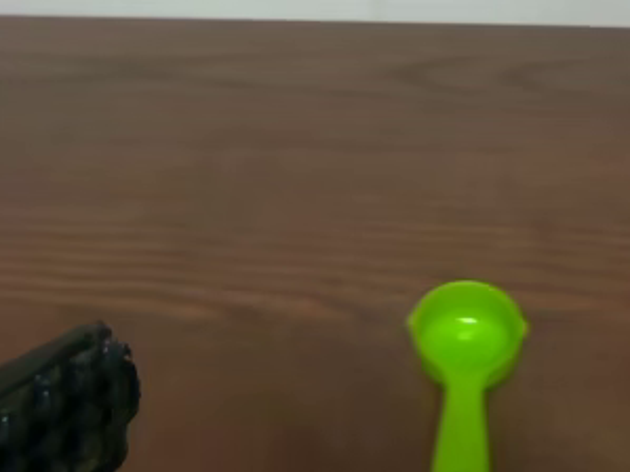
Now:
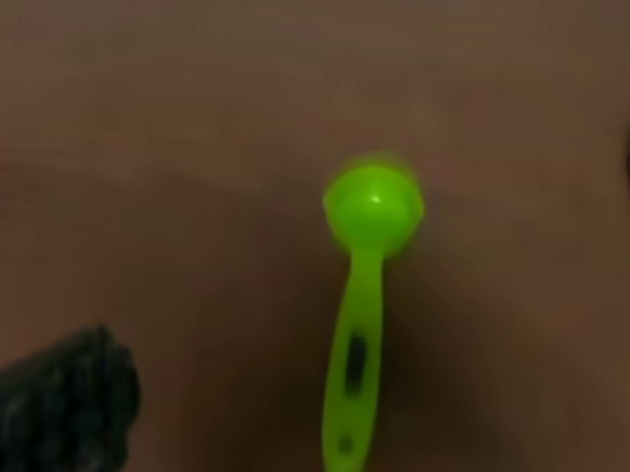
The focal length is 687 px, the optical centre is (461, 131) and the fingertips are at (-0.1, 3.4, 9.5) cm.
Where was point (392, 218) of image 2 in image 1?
[489, 341]
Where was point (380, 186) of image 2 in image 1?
[471, 308]
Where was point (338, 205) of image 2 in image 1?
[426, 330]
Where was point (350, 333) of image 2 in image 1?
out of view
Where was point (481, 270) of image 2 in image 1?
[599, 396]
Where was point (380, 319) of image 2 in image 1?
[485, 452]
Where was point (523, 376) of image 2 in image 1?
out of view
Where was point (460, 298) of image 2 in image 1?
[578, 429]
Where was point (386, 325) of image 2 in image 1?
[493, 466]
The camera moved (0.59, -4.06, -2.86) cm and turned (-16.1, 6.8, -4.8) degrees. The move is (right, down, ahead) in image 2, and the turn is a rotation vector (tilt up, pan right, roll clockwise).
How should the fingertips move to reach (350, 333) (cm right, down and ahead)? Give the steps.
In image 1: out of view, so can't triangulate
Estimated depth ≈ 29.7 cm
Right of the camera = (x − centre x) × depth / focal length = (350 − 461) × 29.7 / 687 = -4.8 cm
Down from the camera = (y − centre y) × depth / focal length = (333 − 131) × 29.7 / 687 = 8.7 cm
Offset = (right, down, depth) − fingertips = (-4.8, 8.7, 29.7) − (-0.1, 3.4, 9.5) = (-4.7, 5.3, 20.2) cm
Between the fingers? no
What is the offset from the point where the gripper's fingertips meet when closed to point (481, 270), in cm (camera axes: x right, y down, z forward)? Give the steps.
In image 1: (599, 396)
Lens distortion: small
Corrected for the turn = (599, 396) rotated by (16.1, -6.8, 4.8) degrees = (496, 195)
Disparity in y = 195 − 270 = -75 px
Pixels from centre = 195 − 131 = 64 px
Depth = (focal length × move down − pixels from centre × move ahead) / disparity = (687 × (-4.06) − 64 × (-2.86)) / (-75) = (-2789.22 − (-183.04)) / (-75) = -2606.18 / (-75) = 34.7 cm
Right of the camera = (x − centre x) × depth / focal length = (481 − 461) × 34.7 / 687 = 1.0 cm
Down from the camera = (y − centre y) × depth / focal length = (270 − 131) × 34.7 / 687 = 7.0 cm
Offset = (right, down, depth) − fingertips = (1.0, 7.0, 34.7) − (-0.1, 3.4, 9.5) = (1.1, 3.6, 25.2) cm
Between the fingers? no
